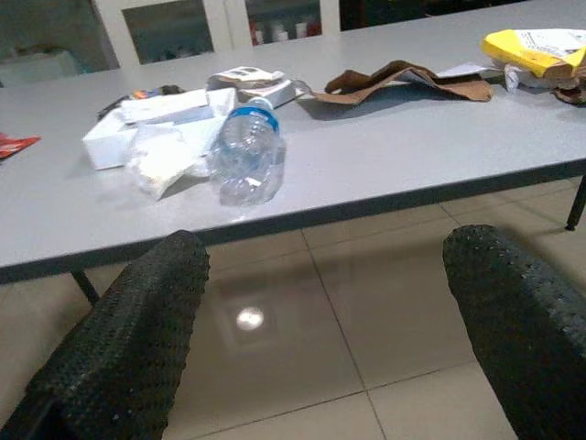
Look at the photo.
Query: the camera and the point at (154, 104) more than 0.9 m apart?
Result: no
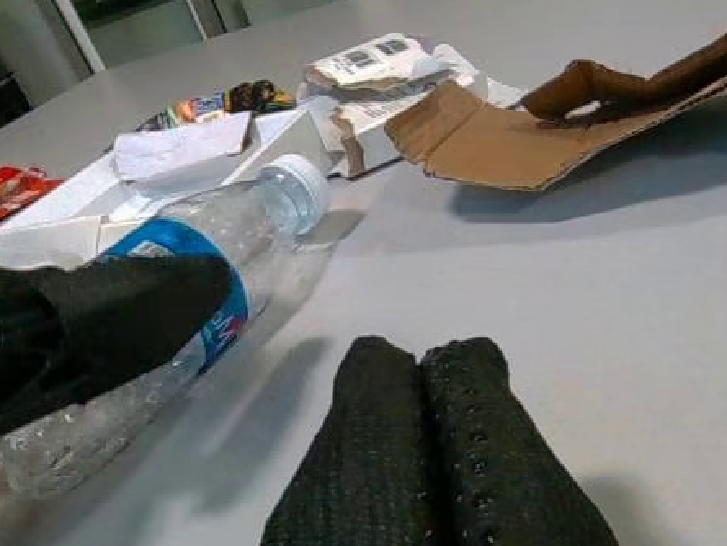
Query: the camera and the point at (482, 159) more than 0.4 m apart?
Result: no
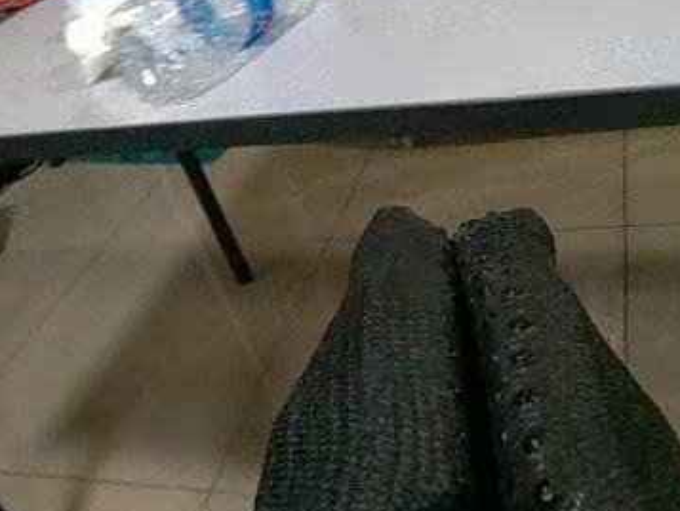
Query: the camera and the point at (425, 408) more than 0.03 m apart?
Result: yes
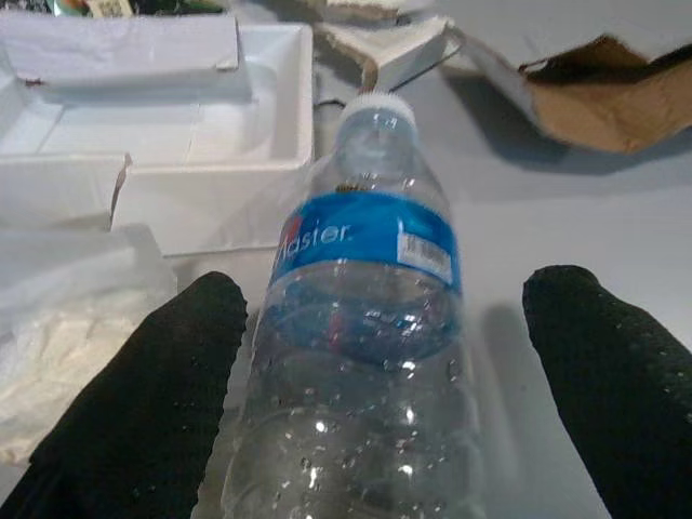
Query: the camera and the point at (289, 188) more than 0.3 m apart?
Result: no
